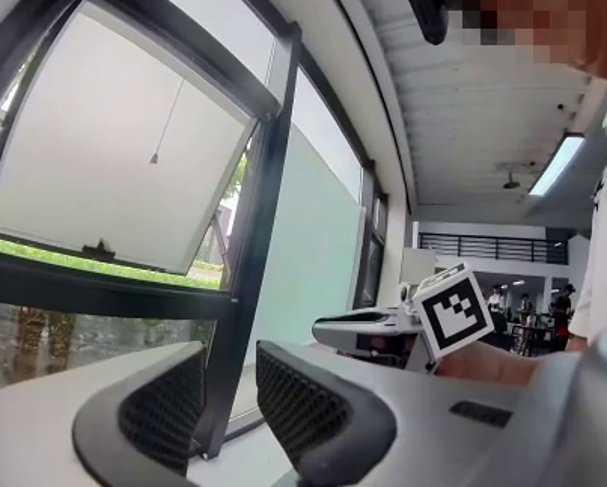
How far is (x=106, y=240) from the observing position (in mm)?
588

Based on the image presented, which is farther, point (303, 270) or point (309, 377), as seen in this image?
point (303, 270)

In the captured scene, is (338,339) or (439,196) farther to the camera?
(439,196)

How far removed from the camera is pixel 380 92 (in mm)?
1621

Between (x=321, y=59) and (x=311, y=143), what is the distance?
0.604m

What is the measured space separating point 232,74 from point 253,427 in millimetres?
1593

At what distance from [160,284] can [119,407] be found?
58.6 cm

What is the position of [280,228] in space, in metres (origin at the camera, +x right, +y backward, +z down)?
(-0.112, -1.156, -0.076)

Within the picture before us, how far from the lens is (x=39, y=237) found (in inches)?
15.57

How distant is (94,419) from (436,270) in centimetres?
327.2

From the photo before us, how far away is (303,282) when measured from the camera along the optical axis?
143.8cm

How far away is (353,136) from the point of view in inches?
79.86

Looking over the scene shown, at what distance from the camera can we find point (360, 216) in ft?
7.729

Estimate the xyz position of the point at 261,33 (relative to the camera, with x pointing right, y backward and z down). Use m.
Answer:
(-0.145, -0.960, -1.140)

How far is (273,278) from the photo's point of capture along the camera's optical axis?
114.7 centimetres

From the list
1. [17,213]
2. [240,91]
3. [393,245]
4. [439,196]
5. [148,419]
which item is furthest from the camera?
[439,196]

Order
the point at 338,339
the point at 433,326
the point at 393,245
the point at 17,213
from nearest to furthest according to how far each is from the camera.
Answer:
the point at 433,326, the point at 338,339, the point at 17,213, the point at 393,245

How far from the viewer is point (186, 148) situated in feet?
2.393

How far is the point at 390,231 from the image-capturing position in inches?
125.49

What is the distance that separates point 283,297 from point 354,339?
1.027 m

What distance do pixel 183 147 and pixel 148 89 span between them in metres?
0.243

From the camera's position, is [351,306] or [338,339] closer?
[338,339]

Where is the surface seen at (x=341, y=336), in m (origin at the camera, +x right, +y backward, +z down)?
(0.048, -0.271, 0.110)
